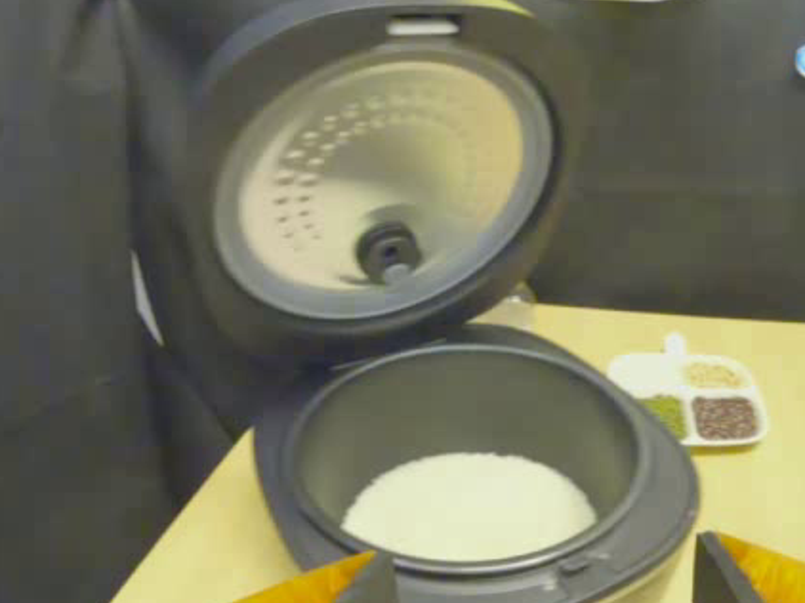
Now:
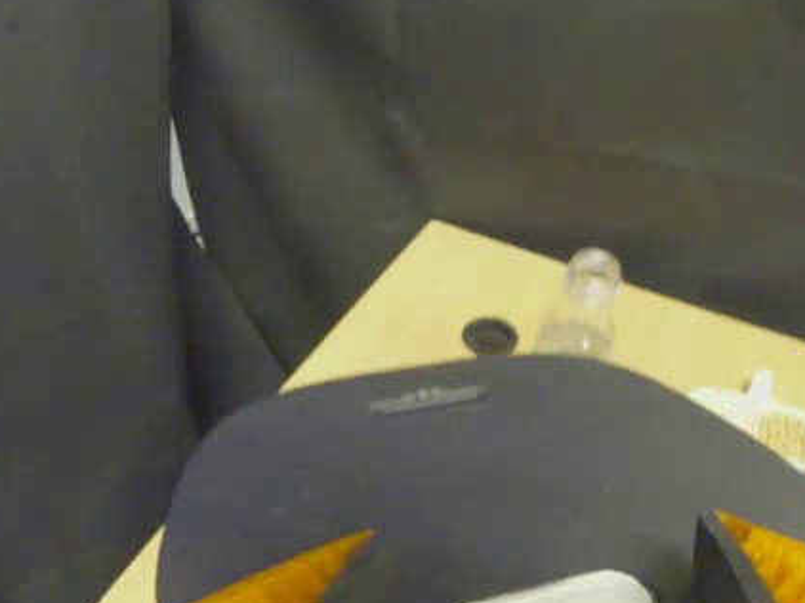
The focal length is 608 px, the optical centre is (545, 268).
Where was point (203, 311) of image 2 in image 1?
[169, 400]
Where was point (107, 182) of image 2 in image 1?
[81, 264]
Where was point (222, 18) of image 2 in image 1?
[168, 121]
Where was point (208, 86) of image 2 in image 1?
[159, 184]
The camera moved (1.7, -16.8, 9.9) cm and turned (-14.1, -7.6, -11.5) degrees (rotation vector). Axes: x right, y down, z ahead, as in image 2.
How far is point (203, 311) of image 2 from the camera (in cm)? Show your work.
In image 1: (169, 400)
Lens distortion: too large to triangulate
Depth ≈ 84.9 cm
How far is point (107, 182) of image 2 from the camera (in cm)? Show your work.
In image 1: (81, 264)
Lens distortion: too large to triangulate
Depth ≈ 58.1 cm
